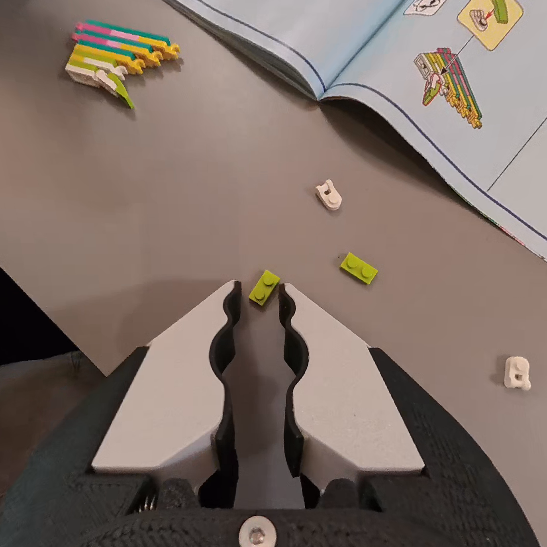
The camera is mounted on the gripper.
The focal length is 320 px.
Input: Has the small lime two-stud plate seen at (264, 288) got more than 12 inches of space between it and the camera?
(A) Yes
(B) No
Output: B
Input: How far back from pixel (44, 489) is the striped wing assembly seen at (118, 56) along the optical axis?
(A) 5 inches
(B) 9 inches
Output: A
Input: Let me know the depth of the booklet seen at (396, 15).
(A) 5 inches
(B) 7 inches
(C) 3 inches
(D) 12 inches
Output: B
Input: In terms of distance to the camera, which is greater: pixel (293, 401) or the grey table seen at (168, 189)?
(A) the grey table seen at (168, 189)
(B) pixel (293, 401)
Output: A
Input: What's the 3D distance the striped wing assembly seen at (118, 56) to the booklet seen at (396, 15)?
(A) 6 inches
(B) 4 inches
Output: A
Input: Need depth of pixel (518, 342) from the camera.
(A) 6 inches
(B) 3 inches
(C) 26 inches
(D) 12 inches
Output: A
